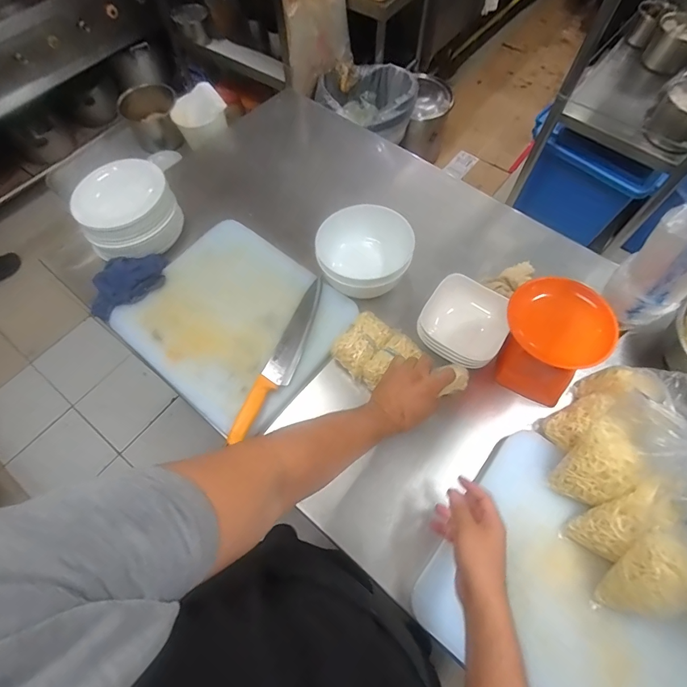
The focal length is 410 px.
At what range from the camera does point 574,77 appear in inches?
45.07

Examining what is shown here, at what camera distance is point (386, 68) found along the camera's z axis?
5.443ft

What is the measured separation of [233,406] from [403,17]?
1.799 metres

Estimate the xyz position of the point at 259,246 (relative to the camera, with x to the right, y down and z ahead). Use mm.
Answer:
(-180, -206, 869)

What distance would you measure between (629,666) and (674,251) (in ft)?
1.823

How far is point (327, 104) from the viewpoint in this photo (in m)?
1.581

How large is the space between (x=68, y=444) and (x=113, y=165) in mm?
1277

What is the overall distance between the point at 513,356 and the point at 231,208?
0.690 metres

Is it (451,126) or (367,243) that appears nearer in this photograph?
(367,243)

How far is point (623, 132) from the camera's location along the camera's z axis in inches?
49.04

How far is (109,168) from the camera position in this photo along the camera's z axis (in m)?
0.875

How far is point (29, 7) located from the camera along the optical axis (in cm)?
156.9

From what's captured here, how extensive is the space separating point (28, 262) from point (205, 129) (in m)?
1.409

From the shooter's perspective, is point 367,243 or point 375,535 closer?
point 375,535

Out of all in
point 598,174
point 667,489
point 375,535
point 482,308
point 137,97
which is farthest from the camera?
point 598,174

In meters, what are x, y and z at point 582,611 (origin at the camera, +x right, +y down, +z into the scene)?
(0.331, 0.370, 0.563)

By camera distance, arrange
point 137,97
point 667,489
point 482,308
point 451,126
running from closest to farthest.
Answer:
point 667,489, point 482,308, point 137,97, point 451,126

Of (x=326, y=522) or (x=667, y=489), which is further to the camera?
(x=326, y=522)

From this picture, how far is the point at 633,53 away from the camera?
1422 mm

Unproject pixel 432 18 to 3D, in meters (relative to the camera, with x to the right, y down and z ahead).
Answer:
(0.408, -1.484, 1.862)

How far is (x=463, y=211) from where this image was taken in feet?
3.224

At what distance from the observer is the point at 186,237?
2.944 ft

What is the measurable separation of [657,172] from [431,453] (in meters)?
1.244
